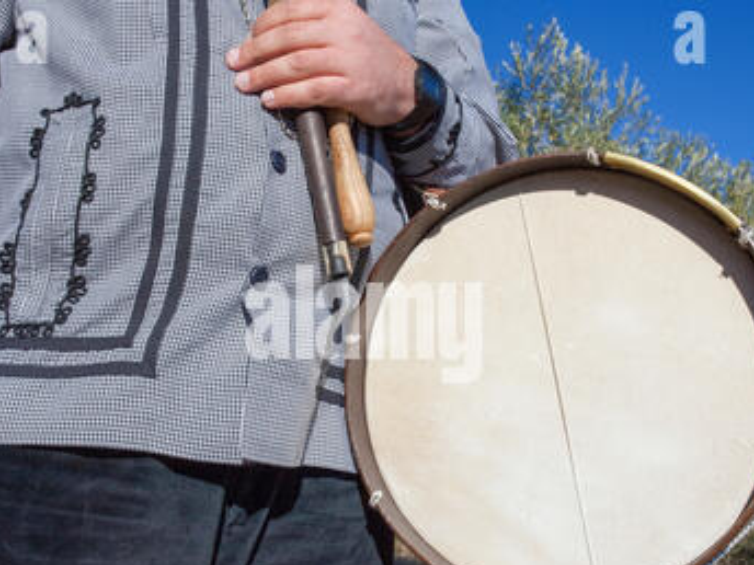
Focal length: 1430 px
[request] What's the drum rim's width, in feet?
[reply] 1.3 feet
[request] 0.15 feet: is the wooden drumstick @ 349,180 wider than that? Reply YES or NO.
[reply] NO
